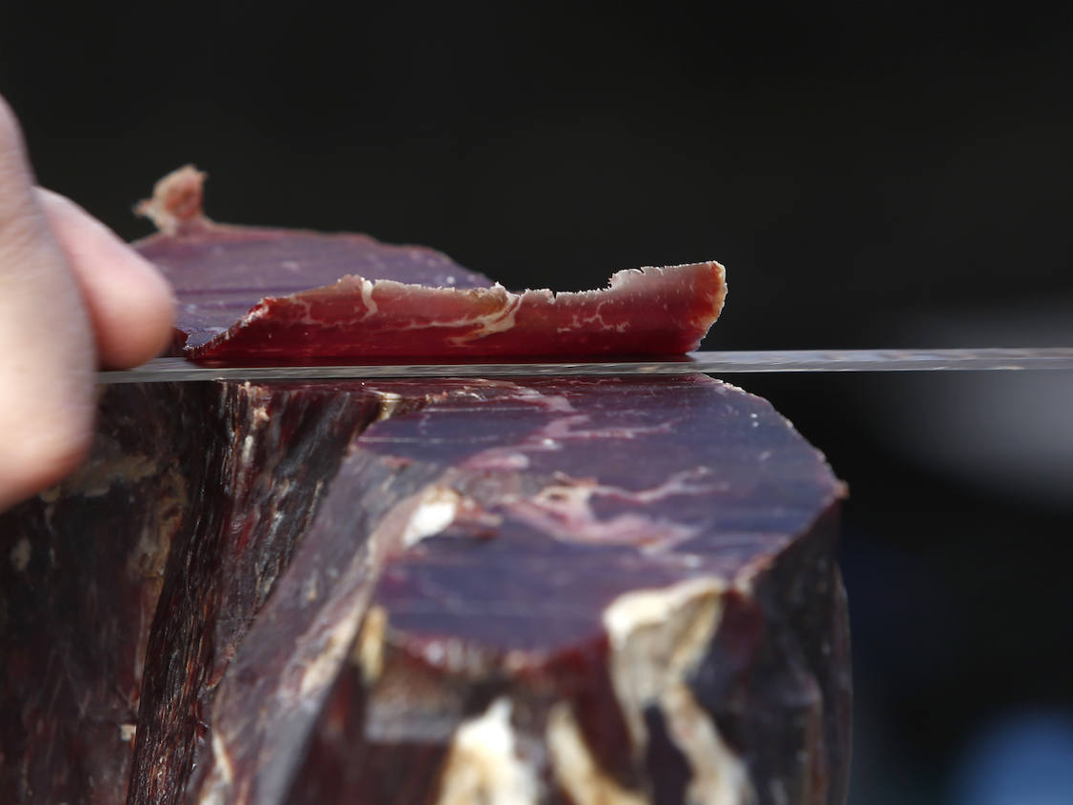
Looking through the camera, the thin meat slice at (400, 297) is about 26.3 centimeters away.
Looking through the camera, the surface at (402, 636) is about 18.4 centimeters away.
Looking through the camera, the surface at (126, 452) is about 29.3 centimeters away.
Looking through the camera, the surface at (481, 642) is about 18.3 centimeters away.
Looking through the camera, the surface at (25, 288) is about 22.3 centimeters away.
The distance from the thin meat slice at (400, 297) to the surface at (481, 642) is 8.9 centimeters.
